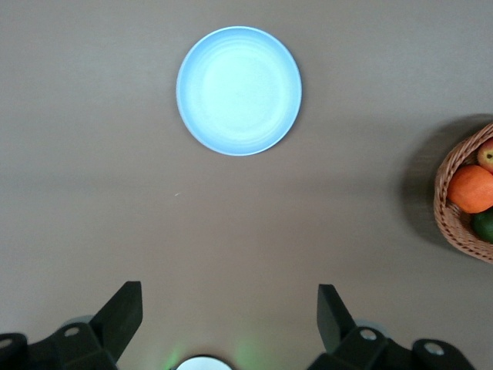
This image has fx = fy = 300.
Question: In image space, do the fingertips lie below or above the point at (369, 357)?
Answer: above

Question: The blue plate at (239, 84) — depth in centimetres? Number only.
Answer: 48.8

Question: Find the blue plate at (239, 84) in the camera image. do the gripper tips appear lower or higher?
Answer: lower

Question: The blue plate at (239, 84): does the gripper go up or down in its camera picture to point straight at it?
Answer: up

